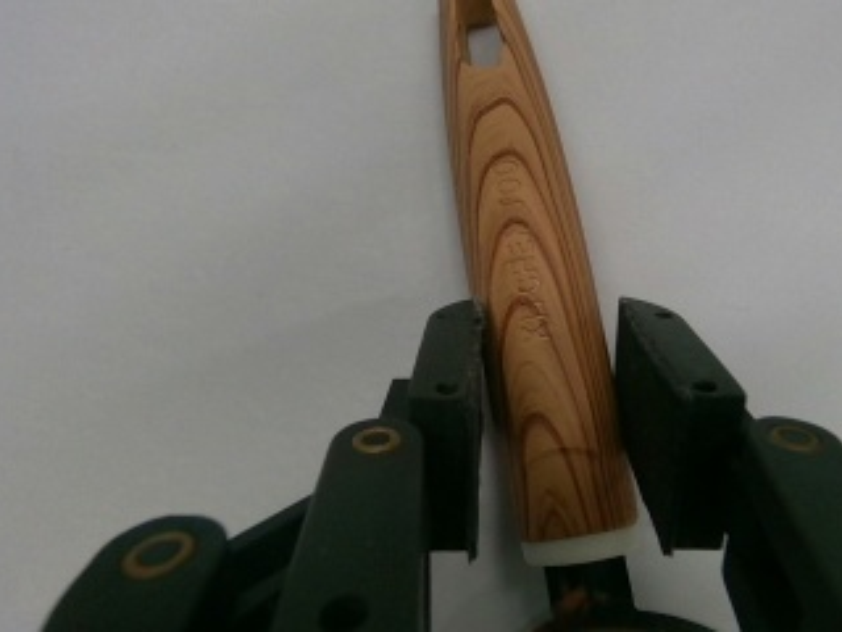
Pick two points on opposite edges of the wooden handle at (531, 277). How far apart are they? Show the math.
Actual span: about 2.0 cm
Edge pixels: (472, 290), (588, 265)
Span in the image = sqrt((588 - 472)^2 + (290 - 265)^2) = 119 px
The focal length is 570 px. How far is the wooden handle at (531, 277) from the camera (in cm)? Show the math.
Depth = focal length * actual span / span in the image = 570 * 2.0 / 119 = 9.6 cm
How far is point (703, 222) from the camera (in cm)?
12.2
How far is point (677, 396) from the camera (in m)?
0.07
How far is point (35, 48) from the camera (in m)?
0.13
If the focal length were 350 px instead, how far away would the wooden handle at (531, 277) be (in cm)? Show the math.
Depth = focal length * actual span / span in the image = 350 * 2.0 / 119 = 5.9 cm
